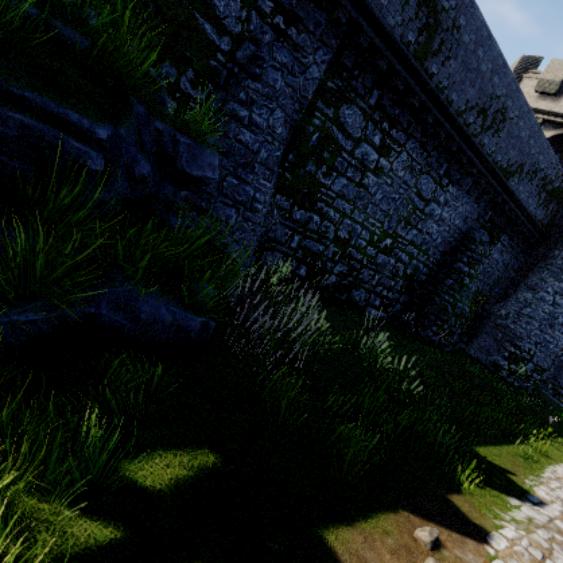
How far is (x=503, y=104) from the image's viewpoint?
1666 cm

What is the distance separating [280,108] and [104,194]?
23.8 feet

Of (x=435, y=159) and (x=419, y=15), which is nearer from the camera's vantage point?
(x=419, y=15)

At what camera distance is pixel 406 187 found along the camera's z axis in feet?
54.2

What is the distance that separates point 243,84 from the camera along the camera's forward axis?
1114 centimetres

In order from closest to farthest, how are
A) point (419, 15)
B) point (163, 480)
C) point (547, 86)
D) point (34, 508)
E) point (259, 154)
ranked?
point (34, 508)
point (163, 480)
point (259, 154)
point (419, 15)
point (547, 86)

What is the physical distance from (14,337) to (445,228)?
713 inches

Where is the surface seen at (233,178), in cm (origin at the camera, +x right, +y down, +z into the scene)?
(-116, -246, 1090)

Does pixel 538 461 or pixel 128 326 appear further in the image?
pixel 538 461

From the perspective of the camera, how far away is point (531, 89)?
27053mm

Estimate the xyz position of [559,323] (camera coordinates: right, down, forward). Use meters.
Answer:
(14.75, 2.32, 22.35)

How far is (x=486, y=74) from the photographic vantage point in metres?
15.4

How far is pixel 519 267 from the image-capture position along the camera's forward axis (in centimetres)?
2499

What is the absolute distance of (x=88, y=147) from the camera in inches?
190

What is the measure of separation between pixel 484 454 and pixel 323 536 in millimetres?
6138

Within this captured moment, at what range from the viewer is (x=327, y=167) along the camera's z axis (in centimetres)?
1409

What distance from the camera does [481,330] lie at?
25.4 meters

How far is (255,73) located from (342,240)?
6.65 metres

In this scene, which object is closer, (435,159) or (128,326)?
(128,326)

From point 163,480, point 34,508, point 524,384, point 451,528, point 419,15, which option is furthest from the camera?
point 524,384

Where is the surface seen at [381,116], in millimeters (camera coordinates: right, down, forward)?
(3239, -5207, 14378)

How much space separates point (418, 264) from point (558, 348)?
10.5 m

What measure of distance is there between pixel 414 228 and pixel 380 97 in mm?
5786
